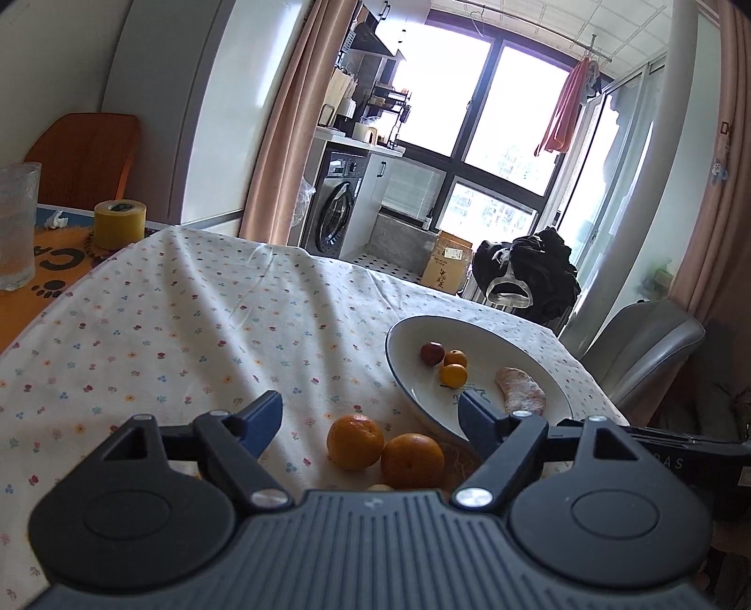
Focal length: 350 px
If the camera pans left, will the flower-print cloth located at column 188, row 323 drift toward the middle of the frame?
yes

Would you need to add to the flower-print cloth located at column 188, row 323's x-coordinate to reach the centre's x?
yes

